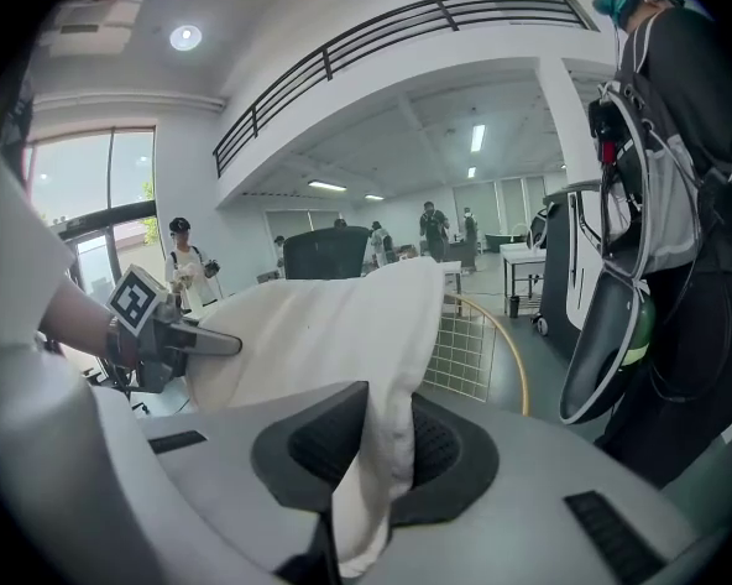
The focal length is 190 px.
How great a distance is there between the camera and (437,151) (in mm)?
3256

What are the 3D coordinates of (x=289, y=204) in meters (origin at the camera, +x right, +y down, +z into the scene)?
(-2.218, -2.524, 5.000)

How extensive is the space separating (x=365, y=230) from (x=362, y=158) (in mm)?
3509

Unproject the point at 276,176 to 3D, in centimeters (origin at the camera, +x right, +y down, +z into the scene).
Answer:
(-187.7, -238.3, 336.1)

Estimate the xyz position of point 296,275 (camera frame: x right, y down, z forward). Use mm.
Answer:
(-251, -62, 658)

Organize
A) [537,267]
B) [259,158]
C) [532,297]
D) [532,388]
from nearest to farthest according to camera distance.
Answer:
1. [532,388]
2. [537,267]
3. [532,297]
4. [259,158]

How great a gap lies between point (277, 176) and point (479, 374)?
4521 mm

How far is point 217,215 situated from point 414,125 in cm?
407.6

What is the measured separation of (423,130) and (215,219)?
423.8cm

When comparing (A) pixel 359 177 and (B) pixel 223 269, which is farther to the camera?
(A) pixel 359 177

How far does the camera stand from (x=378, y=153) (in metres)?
3.255

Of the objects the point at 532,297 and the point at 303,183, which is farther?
the point at 303,183

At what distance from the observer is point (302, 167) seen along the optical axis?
301.2cm

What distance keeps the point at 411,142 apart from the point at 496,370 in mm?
3780

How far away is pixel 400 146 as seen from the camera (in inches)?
118.49

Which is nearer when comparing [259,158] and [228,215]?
[259,158]

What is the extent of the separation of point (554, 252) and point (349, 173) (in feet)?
14.028

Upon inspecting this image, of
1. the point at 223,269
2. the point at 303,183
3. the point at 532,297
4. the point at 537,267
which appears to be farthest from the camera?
the point at 303,183

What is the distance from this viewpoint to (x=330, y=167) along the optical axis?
11.116 feet

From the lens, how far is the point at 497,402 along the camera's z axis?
72.8cm

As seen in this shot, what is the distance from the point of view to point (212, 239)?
3.254m

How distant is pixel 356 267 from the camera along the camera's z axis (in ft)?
3.205

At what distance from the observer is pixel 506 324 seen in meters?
1.368
